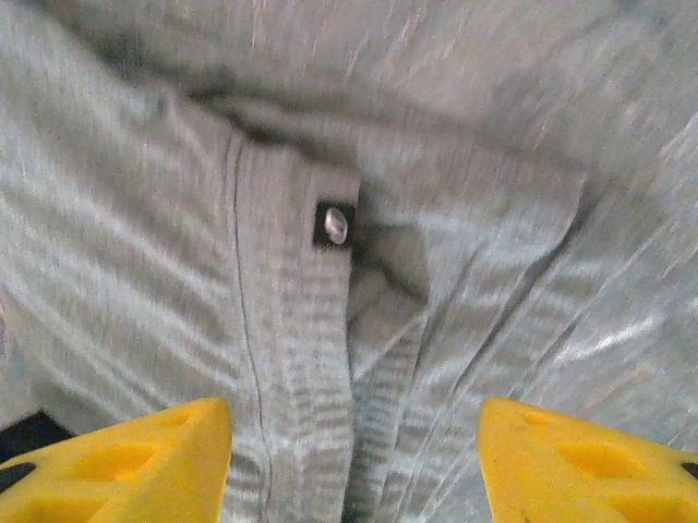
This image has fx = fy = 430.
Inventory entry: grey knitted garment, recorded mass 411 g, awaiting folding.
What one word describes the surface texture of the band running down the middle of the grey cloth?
Ribbed
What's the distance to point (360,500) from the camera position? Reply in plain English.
Point (360,500) appears at a camera distance of 9.7 inches.
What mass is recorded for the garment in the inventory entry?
The recorded mass is 411 g.
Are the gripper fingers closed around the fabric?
No, the gripper fingers are apart.
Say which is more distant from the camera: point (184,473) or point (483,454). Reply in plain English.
Comparing point (184,473) with point (483,454), the object at greater depth is point (483,454).
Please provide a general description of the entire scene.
A rumpled grey fabric item with folds and a ribbed band lies across most of the view, with a small shiny piece on a dark square patch near the centre. A greyish, slightly glossy surface is visible around it. Two yellow gripper fingers extend into the view from the lower left and lower right.
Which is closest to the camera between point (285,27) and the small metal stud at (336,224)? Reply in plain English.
In the comparison between point (285,27) and the small metal stud at (336,224), the closer to the camera is the small metal stud at (336,224).
